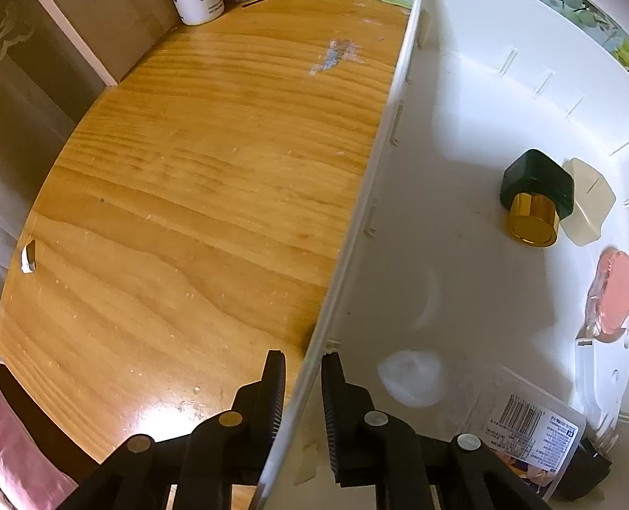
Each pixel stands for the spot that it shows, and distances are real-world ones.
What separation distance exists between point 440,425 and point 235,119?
0.26 meters

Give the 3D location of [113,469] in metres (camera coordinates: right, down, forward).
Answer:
(-0.052, 0.054, 0.049)

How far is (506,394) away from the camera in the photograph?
0.15 m

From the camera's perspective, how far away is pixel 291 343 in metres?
0.17

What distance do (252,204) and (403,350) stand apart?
0.13 meters

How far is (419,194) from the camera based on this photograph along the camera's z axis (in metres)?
0.18

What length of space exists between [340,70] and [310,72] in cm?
2.5

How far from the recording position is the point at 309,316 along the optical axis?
0.578ft

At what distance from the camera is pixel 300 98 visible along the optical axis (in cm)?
21.2

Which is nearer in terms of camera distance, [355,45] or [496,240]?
[496,240]

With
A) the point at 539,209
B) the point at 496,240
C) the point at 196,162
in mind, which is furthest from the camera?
the point at 196,162

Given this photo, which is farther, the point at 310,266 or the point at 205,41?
the point at 205,41

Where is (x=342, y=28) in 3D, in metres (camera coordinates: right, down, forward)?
(0.029, -0.217, 0.225)

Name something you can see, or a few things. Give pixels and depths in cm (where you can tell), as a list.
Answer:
- white bin (379,163)
- labelled packet (530,426): 14.1 cm
- gold cap (533,200): 14.7 cm

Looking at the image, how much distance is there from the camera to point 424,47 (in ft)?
0.71

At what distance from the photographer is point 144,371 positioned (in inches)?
6.56

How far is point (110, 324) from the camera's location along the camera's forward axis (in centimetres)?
17.5

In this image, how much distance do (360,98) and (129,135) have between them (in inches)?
7.81
